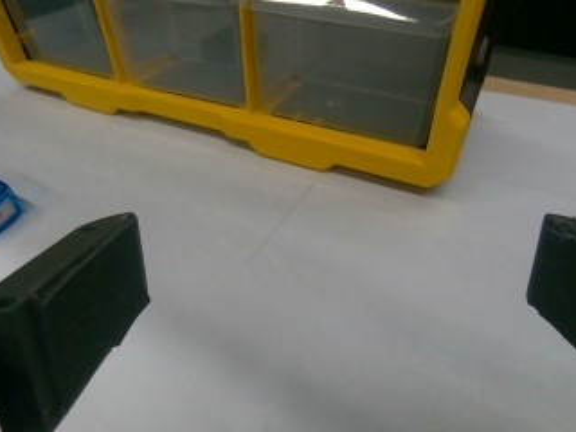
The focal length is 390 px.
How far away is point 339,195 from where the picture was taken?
0.779 feet

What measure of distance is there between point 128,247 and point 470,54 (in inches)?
6.83

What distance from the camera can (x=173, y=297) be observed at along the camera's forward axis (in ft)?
0.599

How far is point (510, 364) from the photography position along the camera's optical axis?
151mm

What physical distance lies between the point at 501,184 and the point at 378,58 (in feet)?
0.370

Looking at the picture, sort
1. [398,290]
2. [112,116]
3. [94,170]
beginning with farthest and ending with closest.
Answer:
[112,116]
[94,170]
[398,290]

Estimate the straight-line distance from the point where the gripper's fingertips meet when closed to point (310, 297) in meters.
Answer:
0.075

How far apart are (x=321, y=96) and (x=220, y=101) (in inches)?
3.09

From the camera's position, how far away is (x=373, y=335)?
16.4 cm

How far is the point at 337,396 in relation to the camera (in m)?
0.144

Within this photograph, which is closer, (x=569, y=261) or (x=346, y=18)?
(x=569, y=261)

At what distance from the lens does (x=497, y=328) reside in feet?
0.539

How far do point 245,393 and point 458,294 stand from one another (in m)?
0.104

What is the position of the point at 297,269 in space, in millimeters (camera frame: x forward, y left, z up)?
(194, -5, -26)

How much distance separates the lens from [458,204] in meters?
0.228

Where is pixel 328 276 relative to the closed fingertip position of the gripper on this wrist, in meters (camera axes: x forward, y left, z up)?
(0.078, -0.006, -0.023)

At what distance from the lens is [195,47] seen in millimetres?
260

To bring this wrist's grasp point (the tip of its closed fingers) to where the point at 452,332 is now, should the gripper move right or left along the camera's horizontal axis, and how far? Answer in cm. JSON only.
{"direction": "right", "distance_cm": 5.7}

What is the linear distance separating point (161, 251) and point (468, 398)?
15.6cm

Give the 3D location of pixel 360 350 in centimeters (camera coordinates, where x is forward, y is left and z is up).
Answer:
(15.9, -3.0, -5.5)

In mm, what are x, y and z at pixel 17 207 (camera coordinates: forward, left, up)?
(227, 154, 5)

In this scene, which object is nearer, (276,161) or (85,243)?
(85,243)

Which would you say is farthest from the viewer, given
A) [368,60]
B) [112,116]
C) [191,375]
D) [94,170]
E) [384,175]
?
[112,116]

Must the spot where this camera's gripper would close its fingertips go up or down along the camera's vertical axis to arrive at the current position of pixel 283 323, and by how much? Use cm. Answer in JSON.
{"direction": "down", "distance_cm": 4.0}

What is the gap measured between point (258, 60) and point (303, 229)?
4.38 inches

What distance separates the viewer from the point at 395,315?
0.171m

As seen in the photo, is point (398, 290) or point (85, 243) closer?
point (85, 243)
